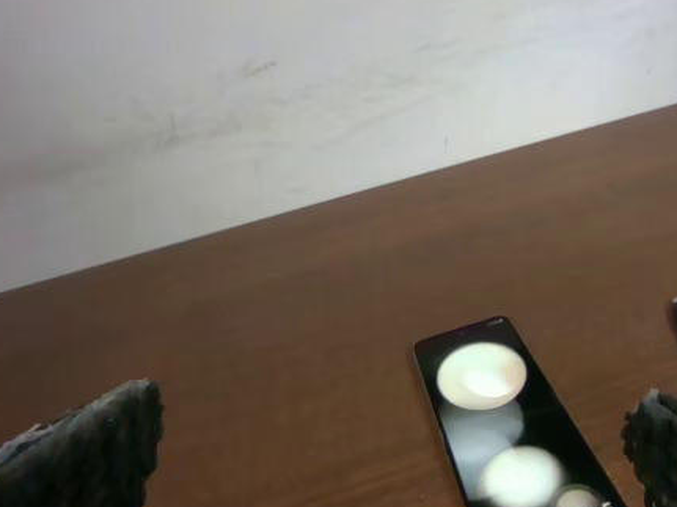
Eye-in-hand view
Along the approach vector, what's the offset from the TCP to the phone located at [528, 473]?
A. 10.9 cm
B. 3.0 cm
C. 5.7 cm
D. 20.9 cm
A

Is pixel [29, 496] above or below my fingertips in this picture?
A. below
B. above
A

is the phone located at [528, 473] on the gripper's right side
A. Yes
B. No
A

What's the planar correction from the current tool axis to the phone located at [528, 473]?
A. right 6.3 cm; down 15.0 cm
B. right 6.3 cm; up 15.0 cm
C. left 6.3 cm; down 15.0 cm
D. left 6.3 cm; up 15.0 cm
A

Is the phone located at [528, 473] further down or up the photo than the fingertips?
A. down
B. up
A

